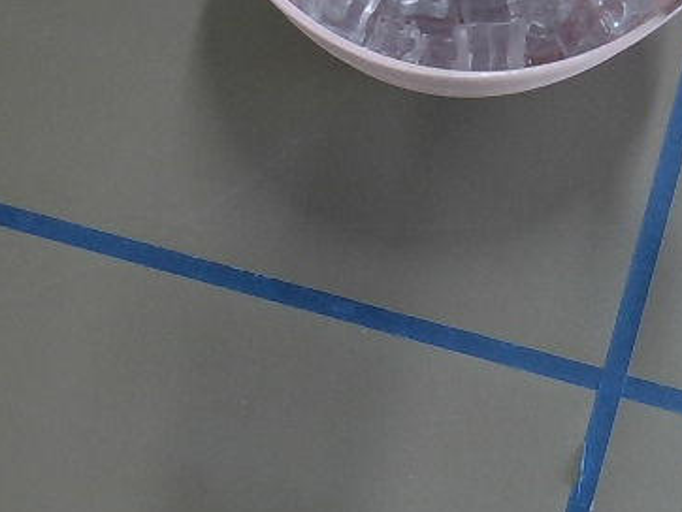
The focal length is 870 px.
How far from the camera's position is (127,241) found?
0.392m

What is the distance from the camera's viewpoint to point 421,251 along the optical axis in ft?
1.254

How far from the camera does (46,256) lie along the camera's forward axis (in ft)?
1.291

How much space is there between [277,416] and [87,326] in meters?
0.093

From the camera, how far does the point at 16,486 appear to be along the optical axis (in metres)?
0.380

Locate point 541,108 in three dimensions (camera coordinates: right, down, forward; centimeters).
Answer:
(8.9, -6.5, 38.7)

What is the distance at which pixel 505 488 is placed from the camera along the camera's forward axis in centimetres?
36.5

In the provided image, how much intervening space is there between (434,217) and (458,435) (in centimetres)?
9.6

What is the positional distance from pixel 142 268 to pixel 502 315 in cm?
16.0

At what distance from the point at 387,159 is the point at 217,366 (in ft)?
0.387

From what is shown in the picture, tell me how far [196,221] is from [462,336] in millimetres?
128

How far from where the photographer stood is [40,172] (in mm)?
399

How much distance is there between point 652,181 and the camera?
0.379 metres

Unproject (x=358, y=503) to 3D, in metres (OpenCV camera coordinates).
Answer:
(0.008, 0.106, 0.368)

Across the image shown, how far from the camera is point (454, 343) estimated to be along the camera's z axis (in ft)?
1.231

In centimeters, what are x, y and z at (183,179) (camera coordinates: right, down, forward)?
(-7.0, -3.4, 39.4)

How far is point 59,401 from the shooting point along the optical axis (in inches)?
15.11

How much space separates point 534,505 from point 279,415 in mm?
116
